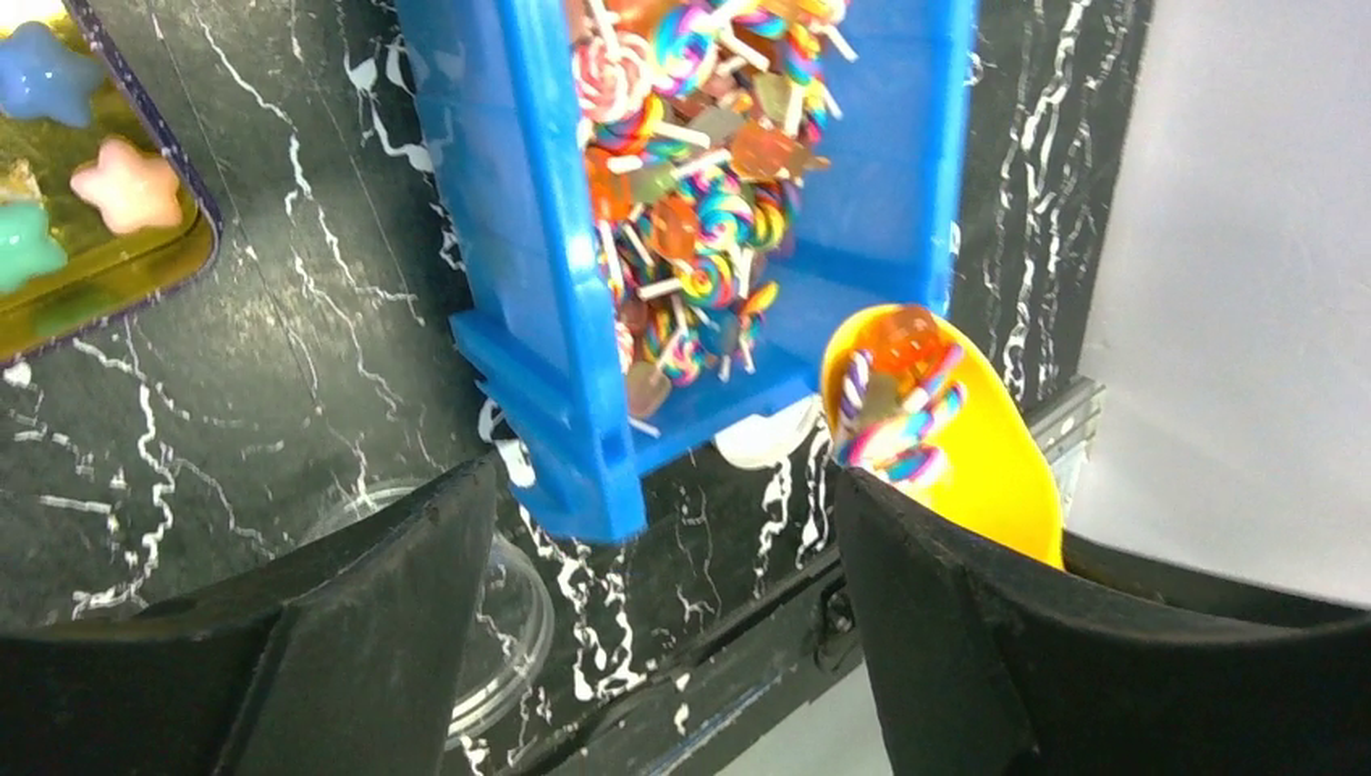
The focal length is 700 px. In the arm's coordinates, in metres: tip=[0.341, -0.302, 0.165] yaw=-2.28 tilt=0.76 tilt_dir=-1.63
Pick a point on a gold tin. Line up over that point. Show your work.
Gold tin: pixel (126, 267)
Going straight down, the gripper lands at: (557, 401)
Gap right in the image ≈ -0.083 m
Gap up in the image ≈ 0.029 m
Image right, in the arm's axes = (cos(yaw), sin(yaw)) = (cos(-2.28), sin(-2.28)) = (-0.651, -0.759)
Image up, in the arm's axes = (-sin(yaw), cos(yaw)) = (0.759, -0.651)
Move = gap right × image right + gap up × image up = -0.083 × (-0.651, -0.759) + 0.029 × (0.759, -0.651) = (0.076, 0.044) m
Goal = tip + move = (0.341, -0.302) + (0.076, 0.044) = (0.417, -0.258) m
Length of the move = √(0.076² + 0.044²) = 0.088 m
Lined up before the move (within 0.02 m)? 0.088 ≥ 0.02, so no
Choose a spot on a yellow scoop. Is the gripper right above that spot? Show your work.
Yellow scoop: pixel (991, 493)
Going straight down, the gripper lands at: (557, 401)
Gap right in the image ≈ 0.136 m
Gap up in the image ≈ -0.054 m
Image right, in the arm's axes = (cos(yaw), sin(yaw)) = (cos(-2.28), sin(-2.28)) = (-0.651, -0.759)
Image up, in the arm's axes = (-sin(yaw), cos(yaw)) = (0.759, -0.651)
Move = gap right × image right + gap up × image up = 0.136 × (-0.651, -0.759) + (-0.054) × (0.759, -0.651) = (-0.130, -0.068) m
Goal = tip + move = (0.341, -0.302) + (-0.130, -0.068) = (0.211, -0.370) m
Length of the move = √((-0.130)² + (-0.068)²) = 0.147 m
Lined up (within 0.02 m)? 0.147 ≥ 0.02, so no
